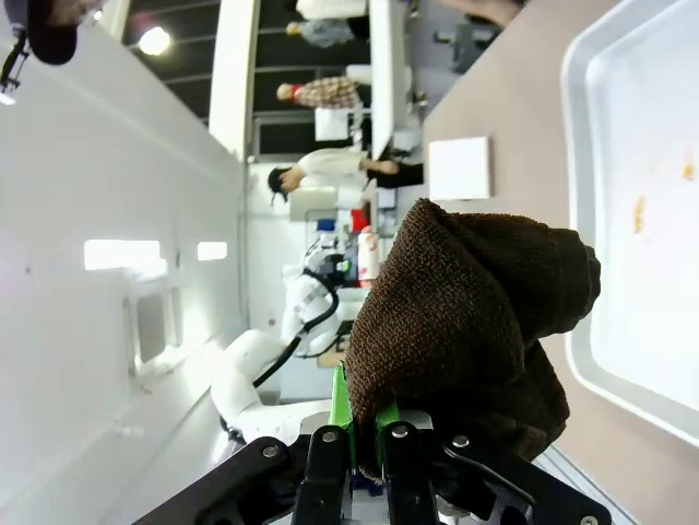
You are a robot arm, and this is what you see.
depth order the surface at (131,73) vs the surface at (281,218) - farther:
The surface at (281,218)
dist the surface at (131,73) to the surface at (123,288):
1.55 m
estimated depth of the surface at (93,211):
2.03 m
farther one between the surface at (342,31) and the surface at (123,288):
The surface at (342,31)
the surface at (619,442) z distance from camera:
0.30 m
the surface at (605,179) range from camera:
0.34 m
